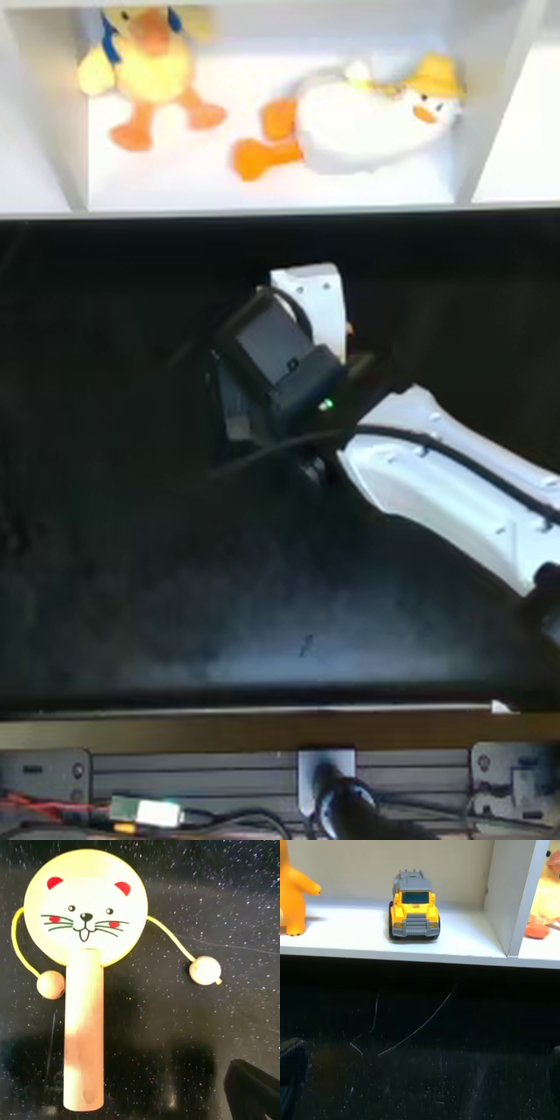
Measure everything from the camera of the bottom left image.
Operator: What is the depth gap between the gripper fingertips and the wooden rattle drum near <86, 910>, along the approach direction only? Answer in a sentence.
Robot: The along-axis distance from the fingertips to the wooden rattle drum near <86, 910> works out to 3.3 centimeters.
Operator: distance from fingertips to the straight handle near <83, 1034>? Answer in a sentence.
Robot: Measured at the fingertips, my distance to the straight handle near <83, 1034> is 1.8 centimeters.
